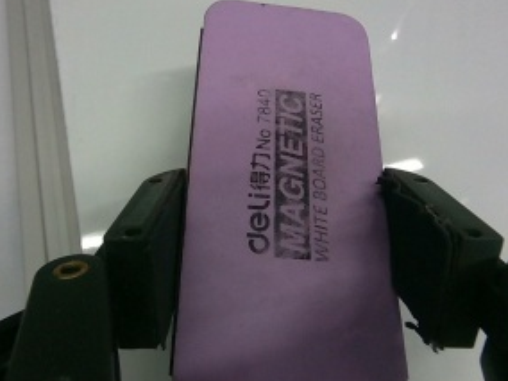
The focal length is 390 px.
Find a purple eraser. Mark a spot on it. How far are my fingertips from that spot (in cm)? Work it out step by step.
Where the fingertips would meet: at (281, 193), depth ≈ 11.2 cm
Purple eraser: at (290, 326), depth ≈ 7.8 cm
Ahead = object depth - fingertip depth = 7.8 - 11.2 = -3.4 cm
Right of the fingertips ≈ -0.1 cm
Down from the fingertips ≈ 2.6 cm
Straight-line distance = sqrt(ahead^2 + right^2 + down^2) = sqrt((-3.4)^2 + (-0.1)^2 + 2.6^2) = 4.3 cm
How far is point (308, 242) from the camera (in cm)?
8.4
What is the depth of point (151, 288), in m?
0.070
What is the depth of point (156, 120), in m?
0.150
